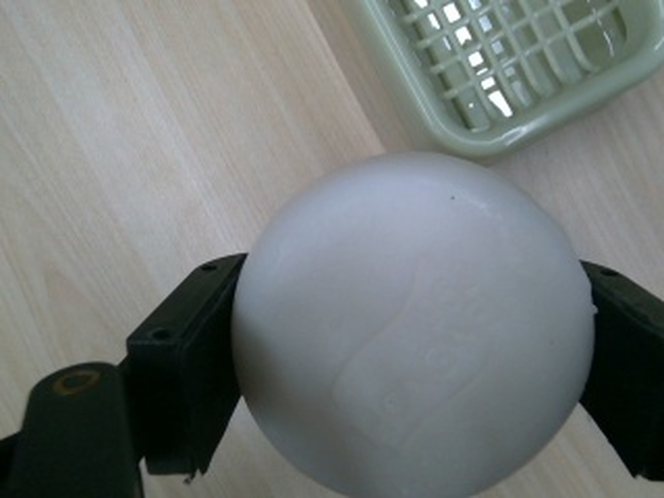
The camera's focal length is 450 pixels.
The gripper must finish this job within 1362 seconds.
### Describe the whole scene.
A smooth, rounded, off-white bar with a faint raised mark sits between two black gripper fingers. Behind it, at the top right, is part of a pale green tray with a grid of slots. Both are seen against a light surface with a wood grain.

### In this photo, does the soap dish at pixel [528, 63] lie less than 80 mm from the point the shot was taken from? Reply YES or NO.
NO

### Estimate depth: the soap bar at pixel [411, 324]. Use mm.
Roughly 70 mm

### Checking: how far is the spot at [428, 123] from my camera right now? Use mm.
Roughly 140 mm

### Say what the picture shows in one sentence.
A black gripper holds a rounded, off-white bar that looks like soap, near a pale green slotted tray.

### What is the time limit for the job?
1362 seconds

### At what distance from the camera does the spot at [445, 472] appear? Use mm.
Roughly 72 mm

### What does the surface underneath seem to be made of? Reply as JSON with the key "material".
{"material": "wood or wood-look laminate"}

